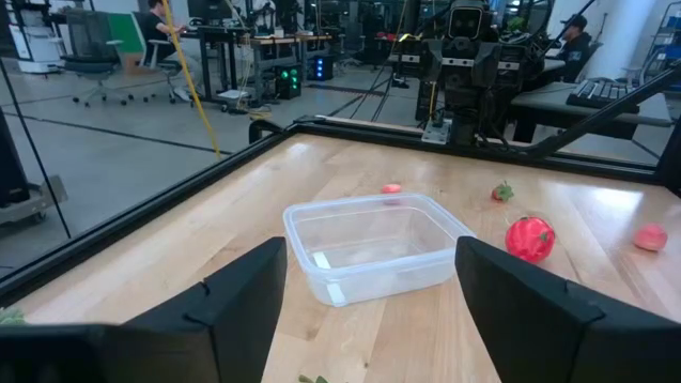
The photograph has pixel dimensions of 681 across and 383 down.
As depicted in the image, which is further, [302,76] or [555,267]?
[302,76]

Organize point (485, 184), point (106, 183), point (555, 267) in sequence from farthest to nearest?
point (106, 183) → point (485, 184) → point (555, 267)

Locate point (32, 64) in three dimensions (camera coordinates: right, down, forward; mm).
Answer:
(-3864, -1590, 4343)

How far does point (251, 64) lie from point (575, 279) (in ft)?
13.277

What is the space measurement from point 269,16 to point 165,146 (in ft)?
6.296

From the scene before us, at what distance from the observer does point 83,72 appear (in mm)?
3914

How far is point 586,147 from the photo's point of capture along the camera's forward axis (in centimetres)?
75.3

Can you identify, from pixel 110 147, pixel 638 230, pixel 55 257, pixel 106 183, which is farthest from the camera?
pixel 110 147

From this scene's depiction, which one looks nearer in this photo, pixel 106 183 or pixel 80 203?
pixel 80 203

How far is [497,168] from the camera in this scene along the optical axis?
0.645 m

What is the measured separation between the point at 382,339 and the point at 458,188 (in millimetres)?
336

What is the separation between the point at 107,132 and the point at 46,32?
2.042 meters

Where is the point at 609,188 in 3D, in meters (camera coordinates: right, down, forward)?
(0.459, -0.004, 0.580)

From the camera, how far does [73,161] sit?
257.8cm

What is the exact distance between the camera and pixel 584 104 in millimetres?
894

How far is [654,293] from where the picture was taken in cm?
34.3

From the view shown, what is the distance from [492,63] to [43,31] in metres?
5.387

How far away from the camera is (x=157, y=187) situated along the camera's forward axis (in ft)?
7.362

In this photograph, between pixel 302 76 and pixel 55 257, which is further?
pixel 302 76

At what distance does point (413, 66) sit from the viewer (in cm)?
54.8

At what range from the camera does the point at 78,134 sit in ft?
10.252

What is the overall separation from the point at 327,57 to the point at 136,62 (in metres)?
2.401

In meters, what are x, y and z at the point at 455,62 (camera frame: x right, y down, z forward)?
(0.175, -0.195, 0.523)
